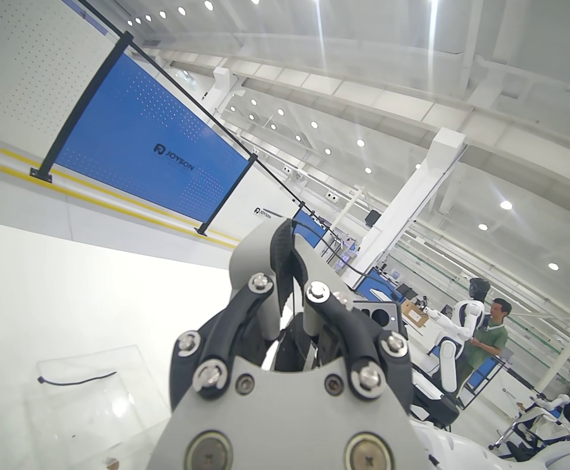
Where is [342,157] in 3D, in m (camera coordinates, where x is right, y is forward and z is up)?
(1.724, 6.936, 2.545)

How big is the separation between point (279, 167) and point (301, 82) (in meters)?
2.43

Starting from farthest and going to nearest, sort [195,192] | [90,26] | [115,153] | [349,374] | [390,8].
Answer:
[390,8], [195,192], [115,153], [90,26], [349,374]

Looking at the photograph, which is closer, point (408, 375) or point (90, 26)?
point (408, 375)

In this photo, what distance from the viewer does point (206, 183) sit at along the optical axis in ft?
7.08

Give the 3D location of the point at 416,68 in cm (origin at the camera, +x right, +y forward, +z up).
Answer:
(259.3, 413.9, 343.4)

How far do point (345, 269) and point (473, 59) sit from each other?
4559mm

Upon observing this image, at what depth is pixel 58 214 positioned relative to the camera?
1296mm

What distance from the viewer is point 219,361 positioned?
0.07 meters

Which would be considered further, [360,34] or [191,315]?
[360,34]

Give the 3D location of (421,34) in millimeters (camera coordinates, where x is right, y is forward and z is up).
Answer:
(2370, 3500, 3603)

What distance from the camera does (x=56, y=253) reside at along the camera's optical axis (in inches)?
13.16

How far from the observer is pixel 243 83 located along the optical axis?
21.522ft

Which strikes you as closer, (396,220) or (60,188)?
(60,188)

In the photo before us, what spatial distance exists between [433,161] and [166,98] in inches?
181.65

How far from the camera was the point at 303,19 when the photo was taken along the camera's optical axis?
457.9cm

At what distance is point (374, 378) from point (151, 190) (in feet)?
7.41

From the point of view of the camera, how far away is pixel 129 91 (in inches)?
54.61

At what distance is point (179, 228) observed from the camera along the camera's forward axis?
2.19 m

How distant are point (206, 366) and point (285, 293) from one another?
0.197ft

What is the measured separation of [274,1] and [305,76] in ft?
5.59

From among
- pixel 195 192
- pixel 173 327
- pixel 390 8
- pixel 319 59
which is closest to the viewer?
pixel 173 327

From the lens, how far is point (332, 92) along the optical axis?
17.516 feet
